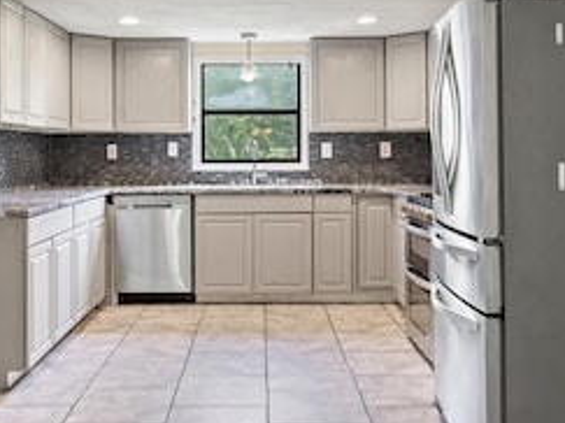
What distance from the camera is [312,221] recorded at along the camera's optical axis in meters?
5.88

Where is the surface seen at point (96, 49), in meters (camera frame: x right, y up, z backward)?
(-1.45, 1.26, -5.98)

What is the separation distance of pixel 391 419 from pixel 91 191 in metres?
2.96

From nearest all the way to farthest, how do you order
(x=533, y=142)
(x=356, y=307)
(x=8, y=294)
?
(x=533, y=142)
(x=8, y=294)
(x=356, y=307)

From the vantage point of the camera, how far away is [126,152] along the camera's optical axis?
6410 mm

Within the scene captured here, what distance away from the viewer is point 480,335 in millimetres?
2764

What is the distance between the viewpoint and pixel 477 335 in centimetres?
279

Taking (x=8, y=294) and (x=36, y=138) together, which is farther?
(x=36, y=138)

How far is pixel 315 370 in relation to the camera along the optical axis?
13.7ft

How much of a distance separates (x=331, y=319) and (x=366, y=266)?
25.6 inches

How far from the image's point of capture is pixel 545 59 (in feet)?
8.75

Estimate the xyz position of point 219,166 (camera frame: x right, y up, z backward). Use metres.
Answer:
(-0.53, 0.39, -6.53)

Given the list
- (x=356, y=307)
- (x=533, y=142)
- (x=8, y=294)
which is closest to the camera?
(x=533, y=142)

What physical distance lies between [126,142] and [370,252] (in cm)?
218

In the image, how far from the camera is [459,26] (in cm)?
289

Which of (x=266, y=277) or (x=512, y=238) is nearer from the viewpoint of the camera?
(x=512, y=238)

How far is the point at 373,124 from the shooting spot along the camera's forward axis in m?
6.23

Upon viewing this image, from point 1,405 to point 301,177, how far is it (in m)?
3.49

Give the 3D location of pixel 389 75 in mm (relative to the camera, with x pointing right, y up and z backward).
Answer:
(827, 1072, -6159)

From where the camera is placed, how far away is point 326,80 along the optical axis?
20.3 feet

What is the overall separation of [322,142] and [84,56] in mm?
2033

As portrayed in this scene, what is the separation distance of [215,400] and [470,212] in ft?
5.03

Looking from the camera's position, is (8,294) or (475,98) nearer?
(475,98)
